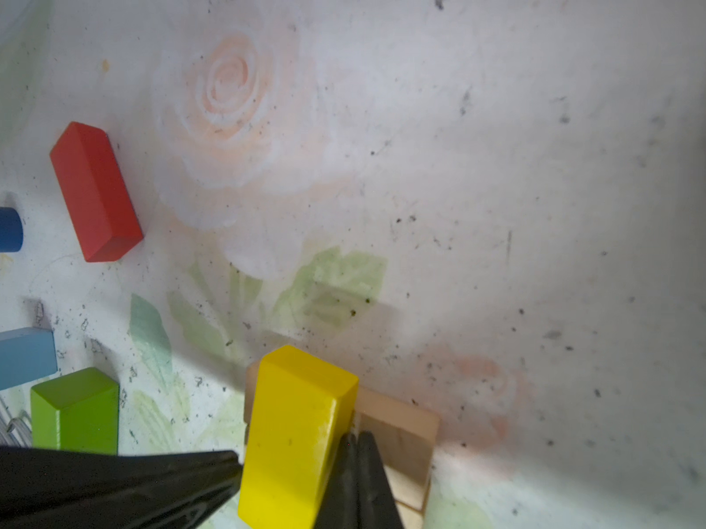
[INFO] farther one between the spot at x=176, y=353 and the spot at x=675, y=381: the spot at x=176, y=353
[INFO] shallower of the spot at x=648, y=449 and the spot at x=117, y=267: the spot at x=648, y=449
[INFO] sensor-to-red bar seen at x=94, y=192 distance: 150 mm
[INFO] point-to-point distance the spot at x=675, y=381–the red bar seen at x=94, y=192: 234 mm
[INFO] point-to-point distance the spot at x=528, y=220–the spot at x=117, y=267: 206 mm
[INFO] the spot at x=158, y=282 depth (from camera): 158 mm
[INFO] viewer distance to the spot at x=420, y=17: 97 mm
[INFO] line length the spot at x=176, y=353 to the spot at x=420, y=17: 174 mm
